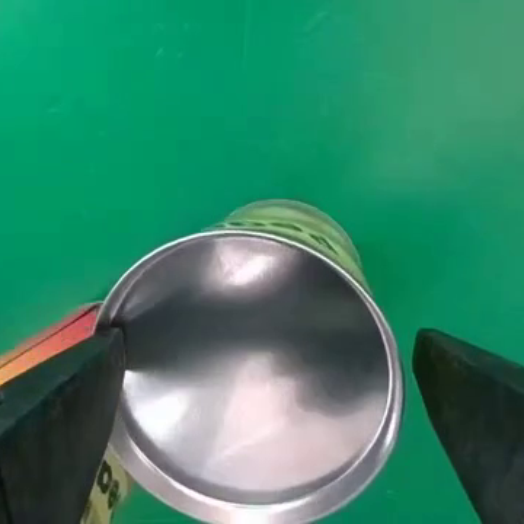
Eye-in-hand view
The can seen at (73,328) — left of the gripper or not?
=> Yes
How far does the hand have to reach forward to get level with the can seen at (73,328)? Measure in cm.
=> Approximately 5.9 centimeters.
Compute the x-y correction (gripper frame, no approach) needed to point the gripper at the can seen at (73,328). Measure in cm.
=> Left by 6.8 centimeters / down by 2.5 centimeters.
